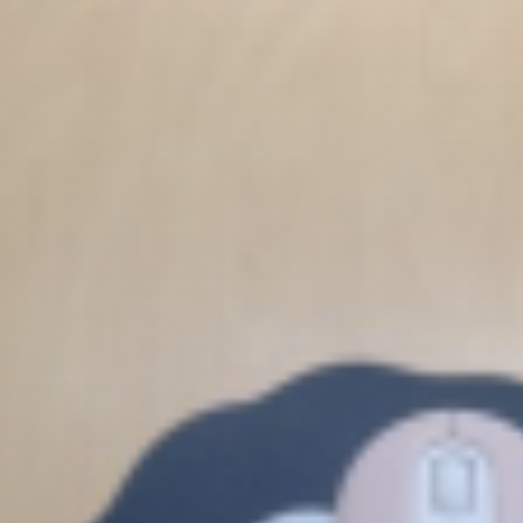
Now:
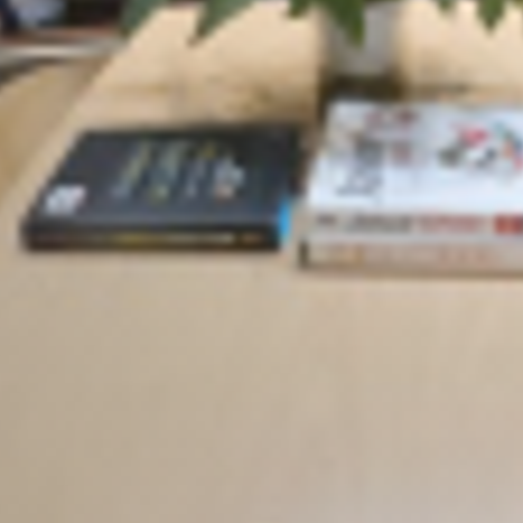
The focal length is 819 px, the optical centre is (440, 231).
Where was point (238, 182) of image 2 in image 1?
out of view
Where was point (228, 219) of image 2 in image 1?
out of view
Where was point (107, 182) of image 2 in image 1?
out of view
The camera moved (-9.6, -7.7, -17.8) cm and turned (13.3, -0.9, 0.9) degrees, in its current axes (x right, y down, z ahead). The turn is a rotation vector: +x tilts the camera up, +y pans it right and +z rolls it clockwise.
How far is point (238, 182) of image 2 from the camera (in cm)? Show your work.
Same point in image 1: out of view, so can't triangulate
Estimated depth: about 72.0 cm
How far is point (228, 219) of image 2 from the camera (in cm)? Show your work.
Same point in image 1: out of view, so can't triangulate
Estimated depth: about 67.3 cm
